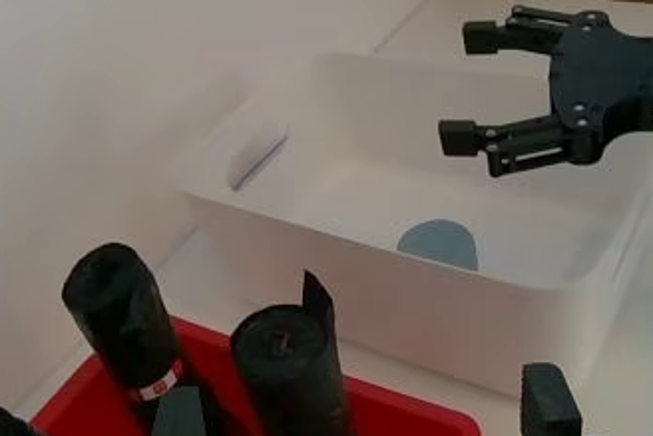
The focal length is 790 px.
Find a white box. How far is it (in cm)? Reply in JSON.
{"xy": [319, 174], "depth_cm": 68.5}
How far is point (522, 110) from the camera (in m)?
0.582
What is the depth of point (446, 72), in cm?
59.9
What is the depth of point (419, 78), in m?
0.616
